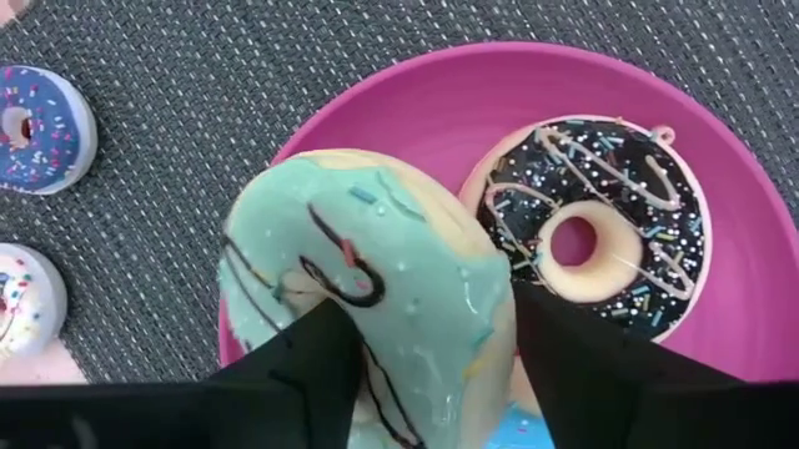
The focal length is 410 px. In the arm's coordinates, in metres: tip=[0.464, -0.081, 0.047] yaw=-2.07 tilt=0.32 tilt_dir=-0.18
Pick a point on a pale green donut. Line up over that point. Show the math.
Pale green donut: pixel (373, 299)
Spot straight below the gripper: (441, 296)
Gap right in the image ≈ -0.013 m
Gap up in the image ≈ 0.005 m
Image right, in the arm's axes = (cos(yaw), sin(yaw)) = (cos(-2.07), sin(-2.07)) = (-0.479, -0.878)
Image up, in the arm's axes = (-sin(yaw), cos(yaw)) = (0.878, -0.479)
Move = gap right × image right + gap up × image up = -0.013 × (-0.479, -0.878) + 0.005 × (0.878, -0.479) = (0.011, 0.009) m
New position = tip + move = (0.464, -0.081) + (0.011, 0.009) = (0.475, -0.072) m
Length of the move = √(0.011² + 0.009²) = 0.014 m
Lined up before the move (within 0.02 m)? 0.014 < 0.02, so yes
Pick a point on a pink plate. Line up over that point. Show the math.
Pink plate: pixel (412, 112)
Spot straight below the gripper: (441, 296)
Gap right in the image ≈ -0.011 m
Gap up in the image ≈ 0.057 m
Image right, in the arm's axes = (cos(yaw), sin(yaw)) = (cos(-2.07), sin(-2.07)) = (-0.479, -0.878)
Image up, in the arm's axes = (-sin(yaw), cos(yaw)) = (0.878, -0.479)
Move = gap right × image right + gap up × image up = -0.011 × (-0.479, -0.878) + 0.057 × (0.878, -0.479) = (0.055, -0.018) m
New position = tip + move = (0.464, -0.081) + (0.055, -0.018) = (0.519, -0.099) m
Length of the move = √(0.055² + (-0.018)²) = 0.058 m
Lined up before the move (within 0.02 m)? 0.058 ≥ 0.02, so no
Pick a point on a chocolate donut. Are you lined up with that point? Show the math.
Chocolate donut: pixel (599, 245)
Spot straight below the gripper: (441, 296)
Gap right in the image ≈ 0.051 m
Gap up in the image ≈ 0.012 m
Image right, in the arm's axes = (cos(yaw), sin(yaw)) = (cos(-2.07), sin(-2.07)) = (-0.479, -0.878)
Image up, in the arm's axes = (-sin(yaw), cos(yaw)) = (0.878, -0.479)
Move = gap right × image right + gap up × image up = 0.051 × (-0.479, -0.878) + 0.012 × (0.878, -0.479) = (-0.014, -0.051) m
New position = tip + move = (0.464, -0.081) + (-0.014, -0.051) = (0.450, -0.132) m
Length of the move = √((-0.014)² + (-0.051)²) = 0.053 m
Lined up (within 0.02 m)? 0.053 ≥ 0.02, so no
